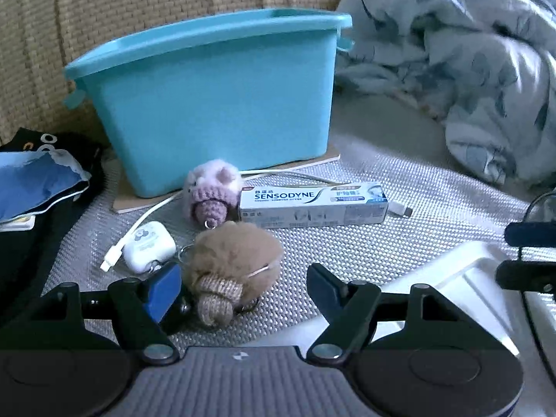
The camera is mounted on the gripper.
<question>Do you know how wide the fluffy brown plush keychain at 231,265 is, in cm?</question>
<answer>Looks like 6.1 centimeters.</answer>
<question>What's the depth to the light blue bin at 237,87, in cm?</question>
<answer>Depth: 23.5 centimeters.</answer>
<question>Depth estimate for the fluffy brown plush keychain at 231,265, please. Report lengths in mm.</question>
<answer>I'd estimate 167 millimeters.</answer>
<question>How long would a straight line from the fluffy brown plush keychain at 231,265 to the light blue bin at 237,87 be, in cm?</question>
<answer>Close to 15.0 centimeters.</answer>
